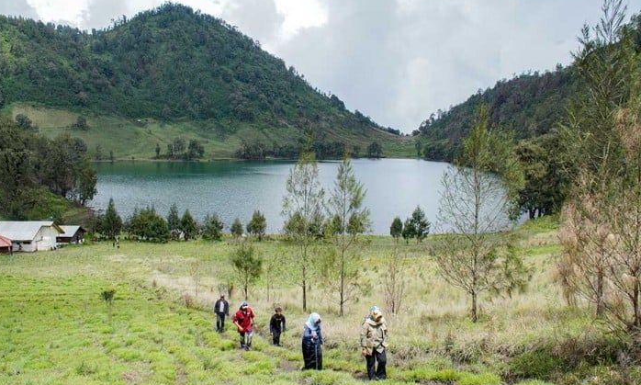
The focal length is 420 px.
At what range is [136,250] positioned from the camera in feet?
204

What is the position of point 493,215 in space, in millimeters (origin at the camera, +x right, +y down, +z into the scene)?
(6959, 928, 16866)

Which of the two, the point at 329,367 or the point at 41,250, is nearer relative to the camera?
the point at 329,367

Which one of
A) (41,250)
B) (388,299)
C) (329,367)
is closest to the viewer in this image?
(329,367)

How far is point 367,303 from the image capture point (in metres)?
23.4

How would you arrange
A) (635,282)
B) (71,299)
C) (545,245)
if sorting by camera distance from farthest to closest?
1. (545,245)
2. (71,299)
3. (635,282)

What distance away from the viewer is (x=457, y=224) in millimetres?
16967

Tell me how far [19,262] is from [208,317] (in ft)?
139

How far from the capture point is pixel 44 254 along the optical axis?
59591 millimetres

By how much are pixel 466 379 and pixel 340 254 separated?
1227 cm

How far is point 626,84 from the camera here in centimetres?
1048

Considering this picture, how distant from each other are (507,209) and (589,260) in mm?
6437

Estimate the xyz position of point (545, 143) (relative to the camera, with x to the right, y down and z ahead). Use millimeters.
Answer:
(34204, -7390, 63980)

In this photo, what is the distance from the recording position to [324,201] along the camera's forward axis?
2231 centimetres

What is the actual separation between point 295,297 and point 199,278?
39.9 feet

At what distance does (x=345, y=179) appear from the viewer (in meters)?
21.3

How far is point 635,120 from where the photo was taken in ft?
31.2

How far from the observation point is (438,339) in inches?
473

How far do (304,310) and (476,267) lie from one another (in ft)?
30.8

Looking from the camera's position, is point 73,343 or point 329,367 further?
point 73,343

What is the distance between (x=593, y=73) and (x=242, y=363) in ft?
42.1

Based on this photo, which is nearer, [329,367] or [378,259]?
[329,367]

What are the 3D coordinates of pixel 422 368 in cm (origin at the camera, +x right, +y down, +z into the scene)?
(253, 436, 1035)
